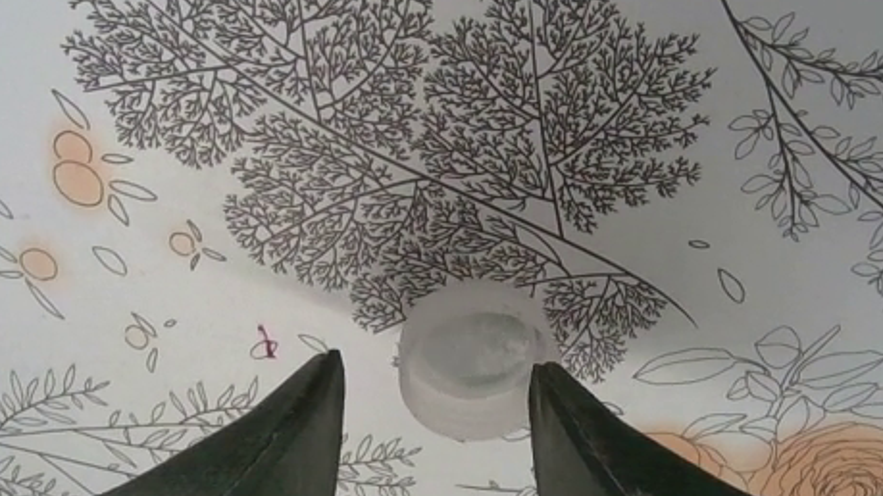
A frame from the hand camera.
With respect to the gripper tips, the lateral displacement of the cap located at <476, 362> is 0.3 in right.
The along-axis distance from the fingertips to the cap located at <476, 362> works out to 0.4 in.
